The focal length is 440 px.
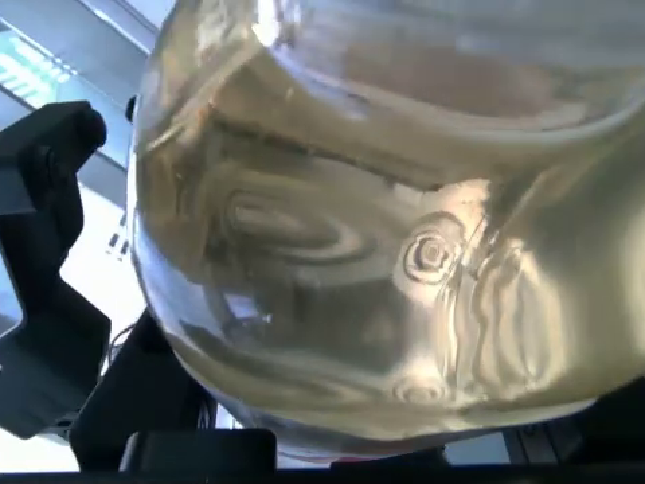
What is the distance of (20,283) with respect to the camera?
6.22 inches

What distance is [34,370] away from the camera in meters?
0.18

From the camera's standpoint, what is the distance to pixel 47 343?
181 millimetres

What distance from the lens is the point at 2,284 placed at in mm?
154

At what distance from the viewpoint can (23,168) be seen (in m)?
0.13

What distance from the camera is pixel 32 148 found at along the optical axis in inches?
5.13

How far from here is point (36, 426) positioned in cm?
19.8

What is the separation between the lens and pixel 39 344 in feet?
0.59
